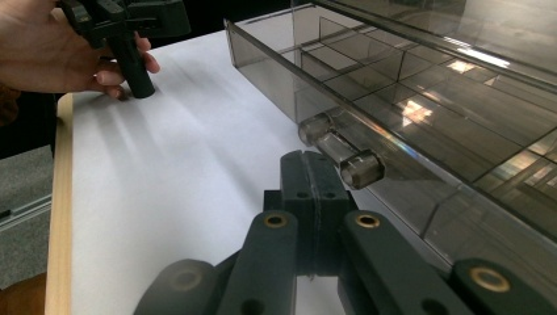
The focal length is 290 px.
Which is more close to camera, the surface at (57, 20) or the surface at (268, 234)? surface at (268, 234)
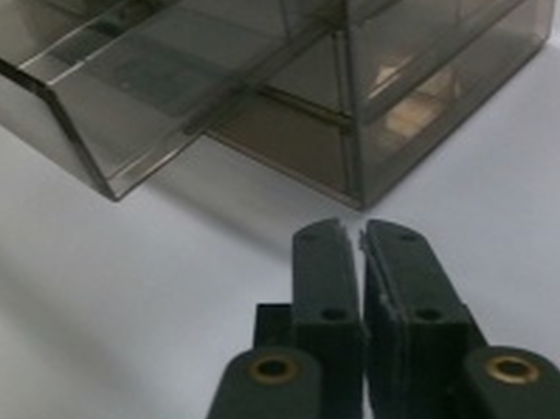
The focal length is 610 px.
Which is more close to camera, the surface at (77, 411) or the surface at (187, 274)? surface at (77, 411)
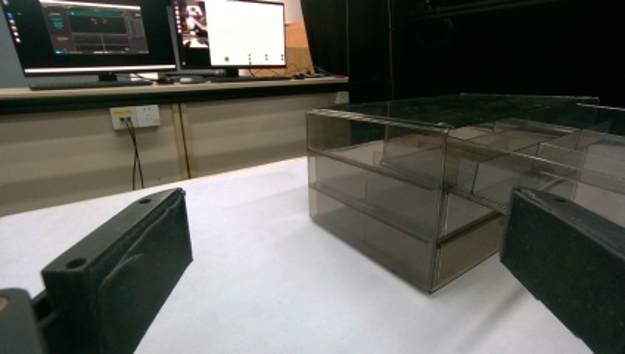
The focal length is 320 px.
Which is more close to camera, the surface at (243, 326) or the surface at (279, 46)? surface at (243, 326)
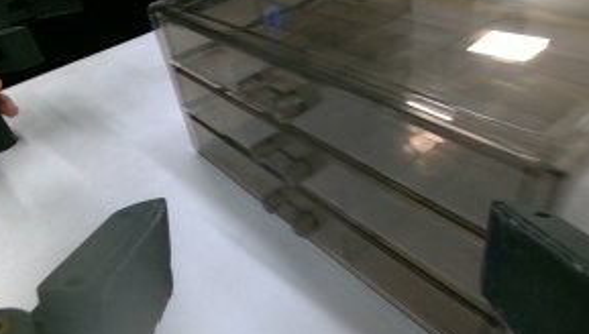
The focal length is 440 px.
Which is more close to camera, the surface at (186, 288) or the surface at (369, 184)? surface at (369, 184)
